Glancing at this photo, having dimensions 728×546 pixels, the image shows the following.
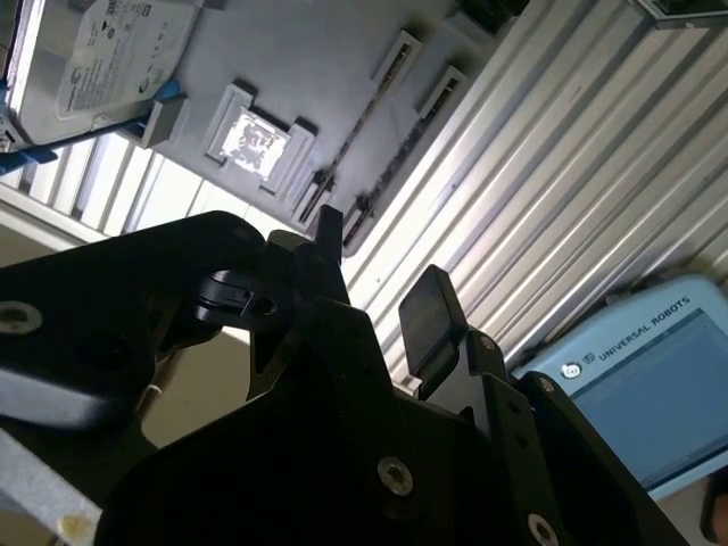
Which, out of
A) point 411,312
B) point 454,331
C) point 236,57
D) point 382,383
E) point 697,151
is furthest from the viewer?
point 697,151

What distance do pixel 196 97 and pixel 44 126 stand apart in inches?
4.94

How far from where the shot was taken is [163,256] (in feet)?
0.291

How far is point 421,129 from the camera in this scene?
313mm

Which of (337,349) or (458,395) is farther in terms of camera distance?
(458,395)

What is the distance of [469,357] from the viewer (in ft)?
0.364

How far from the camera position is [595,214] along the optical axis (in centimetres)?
34.7

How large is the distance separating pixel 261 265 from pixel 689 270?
396 millimetres

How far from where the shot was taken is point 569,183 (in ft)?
1.104

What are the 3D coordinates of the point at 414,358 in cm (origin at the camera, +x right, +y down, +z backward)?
(1.6, 2.6, -13.7)

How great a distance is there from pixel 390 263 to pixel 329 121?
123 mm

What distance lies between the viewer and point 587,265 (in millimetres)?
368

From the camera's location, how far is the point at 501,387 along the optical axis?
0.314ft

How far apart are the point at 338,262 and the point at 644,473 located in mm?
470

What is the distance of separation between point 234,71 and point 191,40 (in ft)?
0.104

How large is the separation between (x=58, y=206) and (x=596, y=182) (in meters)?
0.416

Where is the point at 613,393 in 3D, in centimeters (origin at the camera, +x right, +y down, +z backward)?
(22.0, 10.6, -39.3)

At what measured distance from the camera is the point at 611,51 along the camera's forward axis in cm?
29.5

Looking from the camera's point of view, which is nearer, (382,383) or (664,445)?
(382,383)

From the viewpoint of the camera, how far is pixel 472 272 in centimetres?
37.3

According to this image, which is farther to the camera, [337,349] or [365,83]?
[365,83]

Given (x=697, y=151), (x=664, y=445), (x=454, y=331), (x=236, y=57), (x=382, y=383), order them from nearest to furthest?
(x=382, y=383)
(x=454, y=331)
(x=236, y=57)
(x=697, y=151)
(x=664, y=445)

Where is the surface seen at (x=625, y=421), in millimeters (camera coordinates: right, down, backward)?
(239, 137, -408)
